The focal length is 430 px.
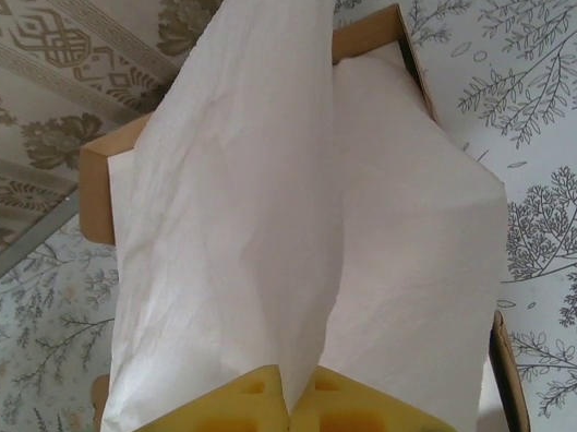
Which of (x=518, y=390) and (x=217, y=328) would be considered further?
(x=518, y=390)

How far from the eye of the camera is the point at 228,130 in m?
0.15

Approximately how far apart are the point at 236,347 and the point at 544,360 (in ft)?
0.49

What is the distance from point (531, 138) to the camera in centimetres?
21.6

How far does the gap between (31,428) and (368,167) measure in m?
0.33

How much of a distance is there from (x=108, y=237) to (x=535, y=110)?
0.844ft

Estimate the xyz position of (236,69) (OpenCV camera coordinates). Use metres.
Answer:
(-0.018, -0.051, 0.149)

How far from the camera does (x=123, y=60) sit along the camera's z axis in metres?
0.29

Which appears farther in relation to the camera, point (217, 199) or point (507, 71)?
point (507, 71)

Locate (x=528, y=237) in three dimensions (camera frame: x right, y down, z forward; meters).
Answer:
(0.117, 0.010, 0.208)

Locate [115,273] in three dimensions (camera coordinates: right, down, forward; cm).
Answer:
(-13.0, 4.3, 31.7)

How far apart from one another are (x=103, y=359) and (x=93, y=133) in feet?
0.57

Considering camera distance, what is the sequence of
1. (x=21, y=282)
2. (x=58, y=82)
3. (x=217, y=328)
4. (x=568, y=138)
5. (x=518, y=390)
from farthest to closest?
1. (x=21, y=282)
2. (x=58, y=82)
3. (x=568, y=138)
4. (x=518, y=390)
5. (x=217, y=328)

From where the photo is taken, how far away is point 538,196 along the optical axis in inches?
8.24

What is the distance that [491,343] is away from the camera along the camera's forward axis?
176 millimetres

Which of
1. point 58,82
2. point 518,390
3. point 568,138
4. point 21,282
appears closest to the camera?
point 518,390

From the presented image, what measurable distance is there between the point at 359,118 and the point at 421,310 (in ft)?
0.29

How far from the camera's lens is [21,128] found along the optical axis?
0.985 feet

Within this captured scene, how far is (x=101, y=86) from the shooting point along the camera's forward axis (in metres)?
0.30

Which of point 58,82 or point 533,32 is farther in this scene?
point 58,82

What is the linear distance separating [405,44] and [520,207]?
0.10 m

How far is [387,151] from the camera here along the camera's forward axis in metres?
0.19

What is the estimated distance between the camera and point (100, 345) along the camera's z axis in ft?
1.02
